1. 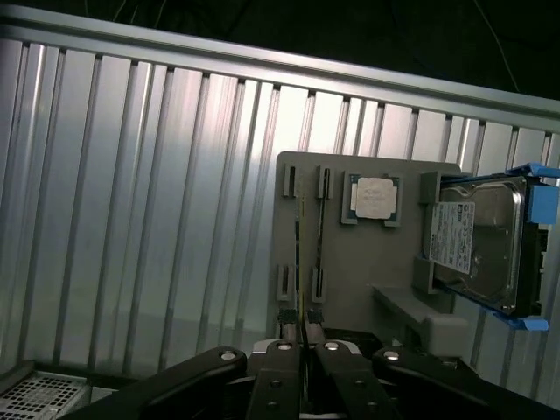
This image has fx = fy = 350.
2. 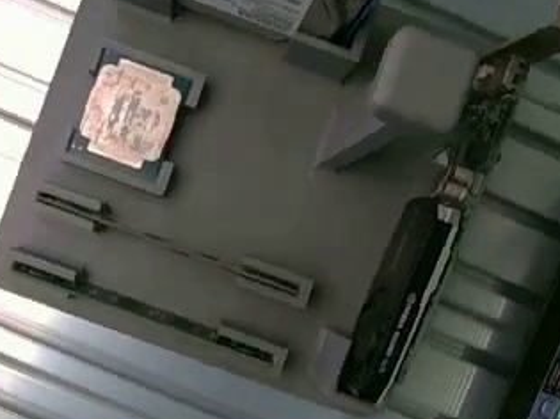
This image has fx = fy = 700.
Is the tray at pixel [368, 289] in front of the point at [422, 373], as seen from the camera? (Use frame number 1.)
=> Nope.
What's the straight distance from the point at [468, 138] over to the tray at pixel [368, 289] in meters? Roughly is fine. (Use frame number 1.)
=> 0.21 m.
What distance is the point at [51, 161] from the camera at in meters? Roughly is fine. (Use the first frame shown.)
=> 0.38 m.
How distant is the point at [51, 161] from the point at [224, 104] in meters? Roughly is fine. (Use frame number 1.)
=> 0.20 m.
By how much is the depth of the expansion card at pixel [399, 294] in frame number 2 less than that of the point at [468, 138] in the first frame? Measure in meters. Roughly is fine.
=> 0.09 m.
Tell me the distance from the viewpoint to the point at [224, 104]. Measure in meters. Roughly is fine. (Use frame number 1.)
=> 0.38 m.
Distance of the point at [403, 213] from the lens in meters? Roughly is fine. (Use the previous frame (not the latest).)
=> 0.38 m.
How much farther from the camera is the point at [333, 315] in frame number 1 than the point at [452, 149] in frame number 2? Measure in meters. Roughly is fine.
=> 0.05 m.
